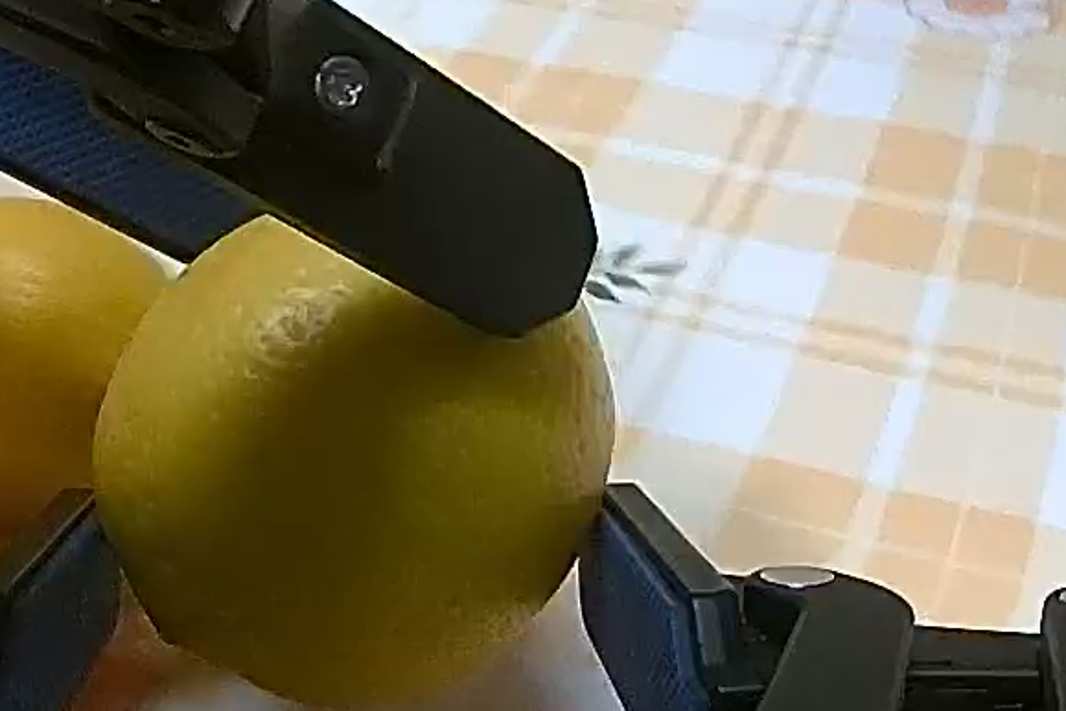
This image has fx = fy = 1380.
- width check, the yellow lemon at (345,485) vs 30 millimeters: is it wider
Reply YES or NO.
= YES
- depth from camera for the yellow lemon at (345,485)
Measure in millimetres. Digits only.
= 120
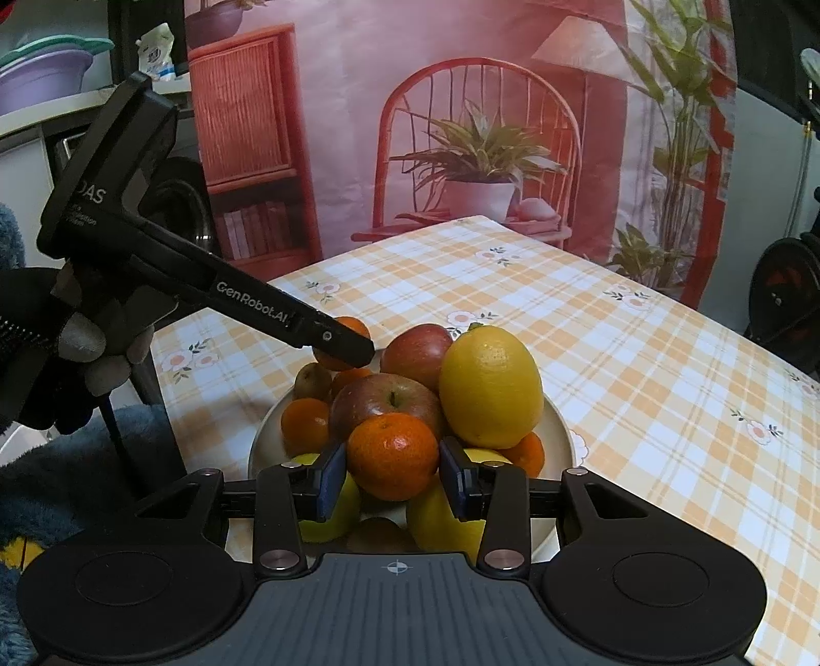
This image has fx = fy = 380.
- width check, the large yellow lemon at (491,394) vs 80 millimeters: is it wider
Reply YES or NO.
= NO
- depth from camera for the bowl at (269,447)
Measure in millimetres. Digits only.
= 231
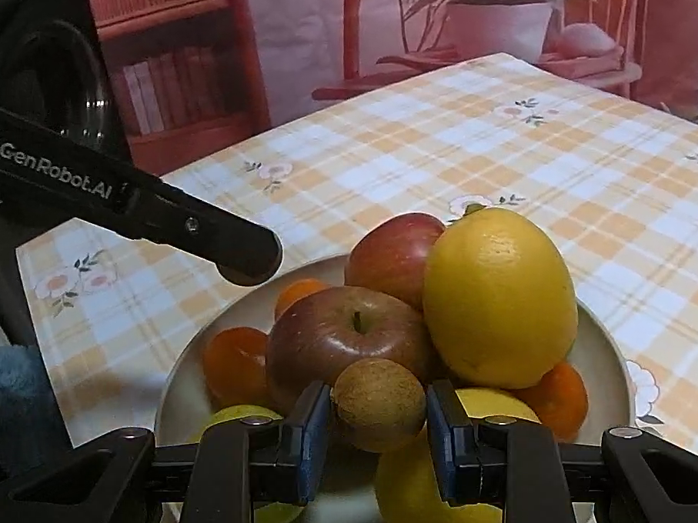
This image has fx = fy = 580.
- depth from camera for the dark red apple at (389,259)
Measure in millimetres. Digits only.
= 245
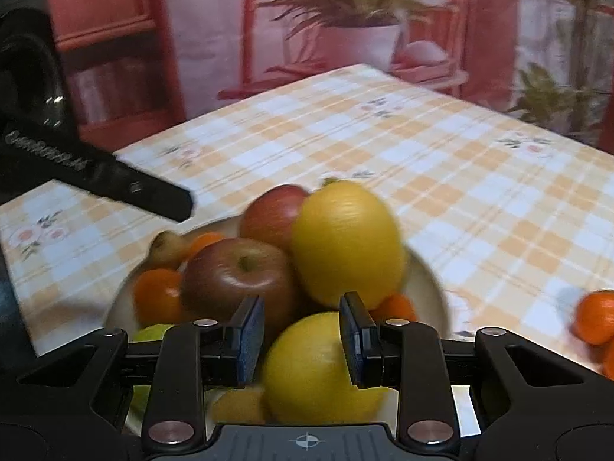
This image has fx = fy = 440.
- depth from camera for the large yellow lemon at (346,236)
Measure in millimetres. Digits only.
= 194
